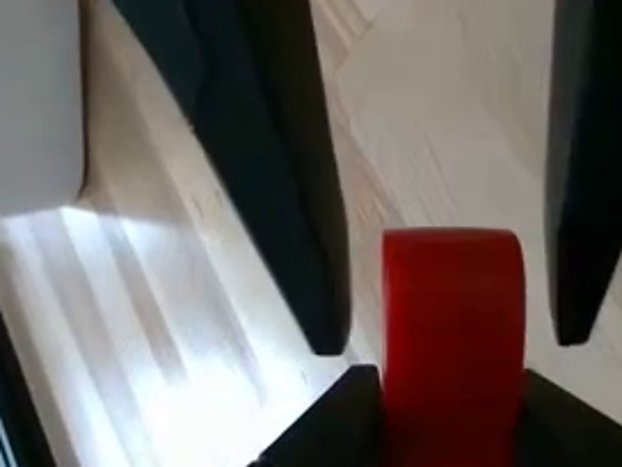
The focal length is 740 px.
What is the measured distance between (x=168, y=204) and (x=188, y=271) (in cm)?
3.1

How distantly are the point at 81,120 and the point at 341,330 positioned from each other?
0.982 feet

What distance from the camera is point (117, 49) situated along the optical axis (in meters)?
0.35

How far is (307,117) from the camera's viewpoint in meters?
0.09

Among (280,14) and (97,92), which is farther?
(97,92)

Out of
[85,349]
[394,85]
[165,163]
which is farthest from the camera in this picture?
[85,349]

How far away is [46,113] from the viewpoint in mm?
352

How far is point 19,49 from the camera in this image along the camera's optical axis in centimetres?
33.8

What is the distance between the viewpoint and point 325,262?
9.2 centimetres

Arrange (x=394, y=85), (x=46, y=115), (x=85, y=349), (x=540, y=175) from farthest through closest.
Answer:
(x=85, y=349)
(x=46, y=115)
(x=394, y=85)
(x=540, y=175)

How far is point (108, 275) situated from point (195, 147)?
91 mm

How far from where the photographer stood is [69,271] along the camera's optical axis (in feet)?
1.28

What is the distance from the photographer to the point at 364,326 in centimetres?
24.8

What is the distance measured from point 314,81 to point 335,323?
0.107ft

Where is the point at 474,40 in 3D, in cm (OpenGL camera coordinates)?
(4.7, 5.5, -21.3)

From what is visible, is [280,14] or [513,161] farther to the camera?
[513,161]

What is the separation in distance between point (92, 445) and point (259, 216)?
0.33 m

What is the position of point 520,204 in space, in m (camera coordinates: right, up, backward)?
(0.059, 0.008, -0.203)

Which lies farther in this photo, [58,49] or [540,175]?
[58,49]

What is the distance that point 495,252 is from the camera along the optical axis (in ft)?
0.29

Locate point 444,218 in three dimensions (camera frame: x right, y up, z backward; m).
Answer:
(0.041, 0.004, -0.223)

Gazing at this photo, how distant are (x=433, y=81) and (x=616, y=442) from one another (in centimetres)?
16.4

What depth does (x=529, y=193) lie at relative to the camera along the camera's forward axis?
20.1 cm
